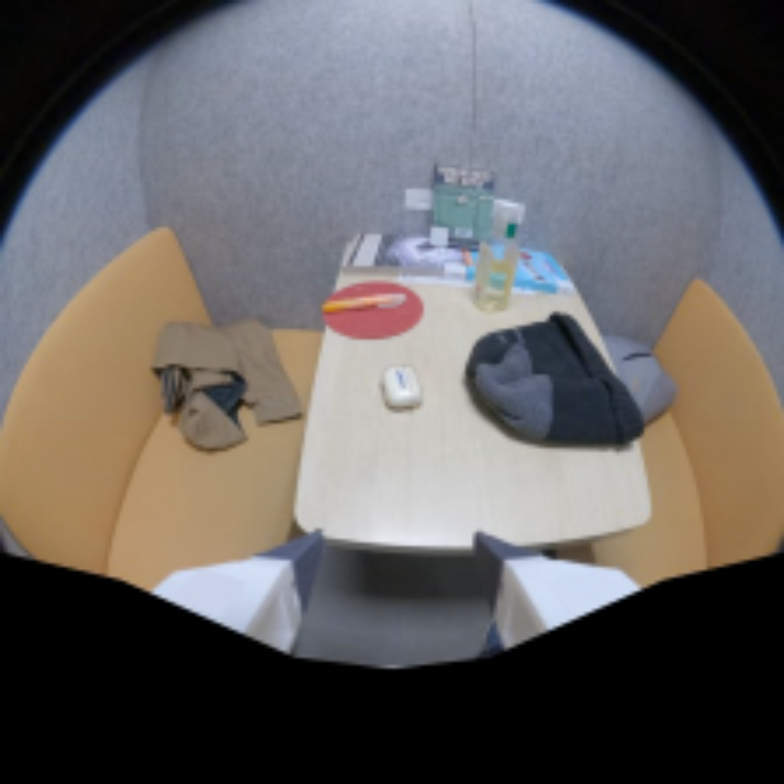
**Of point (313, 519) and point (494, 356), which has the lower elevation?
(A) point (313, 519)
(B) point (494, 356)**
(A)

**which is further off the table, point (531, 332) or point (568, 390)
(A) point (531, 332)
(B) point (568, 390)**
(B)

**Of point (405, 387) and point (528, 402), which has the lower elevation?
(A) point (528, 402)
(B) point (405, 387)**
(B)

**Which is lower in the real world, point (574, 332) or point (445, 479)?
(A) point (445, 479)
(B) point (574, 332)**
(A)

